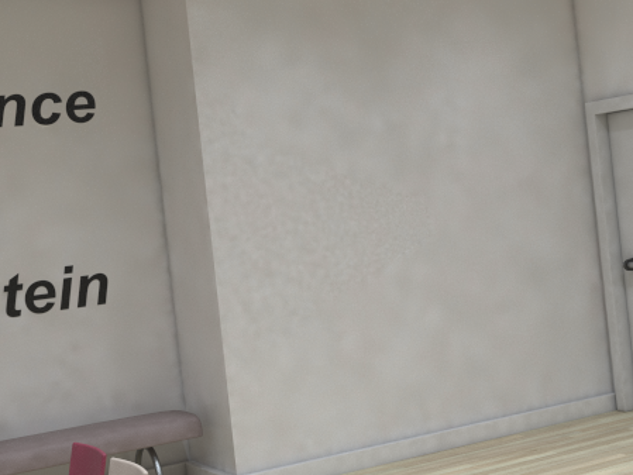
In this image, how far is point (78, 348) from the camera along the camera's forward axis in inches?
342

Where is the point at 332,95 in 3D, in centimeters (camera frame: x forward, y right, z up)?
(865, 11, 99)

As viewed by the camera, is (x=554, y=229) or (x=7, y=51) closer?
(x=7, y=51)

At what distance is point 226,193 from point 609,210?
10.1 ft

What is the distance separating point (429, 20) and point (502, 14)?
66 cm

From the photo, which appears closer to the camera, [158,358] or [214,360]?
[214,360]

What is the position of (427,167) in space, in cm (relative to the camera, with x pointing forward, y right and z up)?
(898, 80, 51)

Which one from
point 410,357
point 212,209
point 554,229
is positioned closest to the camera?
point 212,209

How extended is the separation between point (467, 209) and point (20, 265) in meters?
3.15

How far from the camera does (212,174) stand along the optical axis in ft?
27.0

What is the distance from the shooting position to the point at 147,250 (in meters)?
8.93

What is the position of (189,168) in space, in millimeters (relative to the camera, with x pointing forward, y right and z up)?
(8438, -841, 463)

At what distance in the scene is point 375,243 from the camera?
877cm

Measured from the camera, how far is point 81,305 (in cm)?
871

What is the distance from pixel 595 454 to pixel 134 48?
167 inches

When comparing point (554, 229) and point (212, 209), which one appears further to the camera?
point (554, 229)

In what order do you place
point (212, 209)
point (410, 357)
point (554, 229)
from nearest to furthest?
point (212, 209) → point (410, 357) → point (554, 229)

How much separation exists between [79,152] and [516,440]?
3680 mm

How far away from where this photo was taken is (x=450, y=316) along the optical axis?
9032 mm

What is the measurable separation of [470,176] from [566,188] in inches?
34.9

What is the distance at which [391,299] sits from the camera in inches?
347

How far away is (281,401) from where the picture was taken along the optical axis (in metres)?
8.42

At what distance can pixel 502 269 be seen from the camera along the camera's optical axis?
9.25 metres
